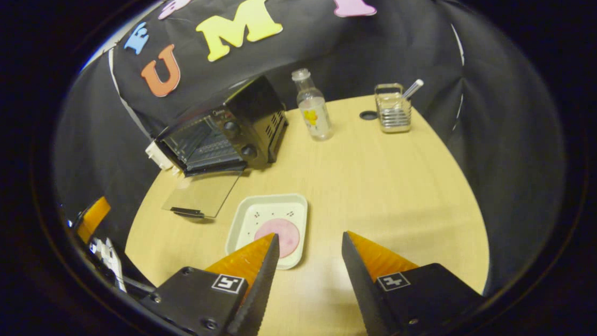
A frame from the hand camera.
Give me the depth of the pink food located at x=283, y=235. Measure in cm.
24.7cm
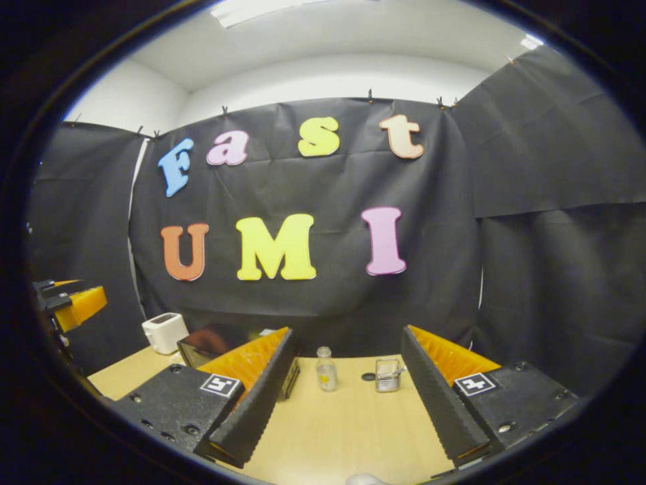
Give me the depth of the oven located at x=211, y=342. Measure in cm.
53.8cm
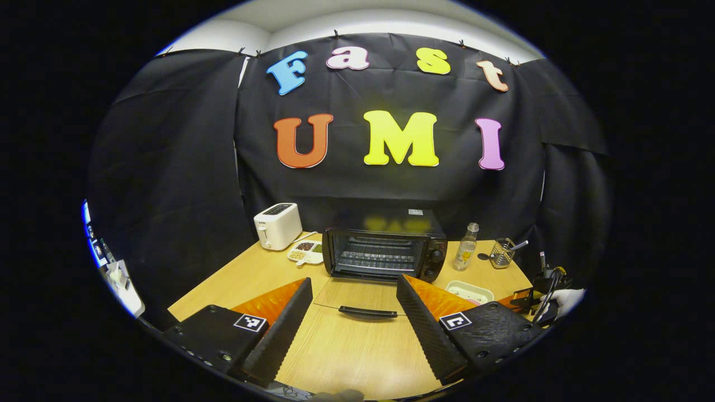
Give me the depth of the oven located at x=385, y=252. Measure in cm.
56.5cm
